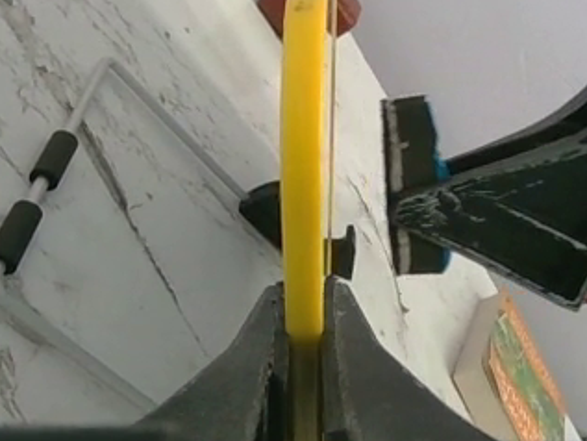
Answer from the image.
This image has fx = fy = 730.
> Range to pixel column 515, row 241 (cm)? No need to be exact. Number only.
29
> Quick one: depth of pixel column 360, row 258 (cm)? No need to be exact. Number only.
49
> Need depth of pixel column 567, row 293 from the camera. Report lengths in cm. No need to be exact. Number only.
28
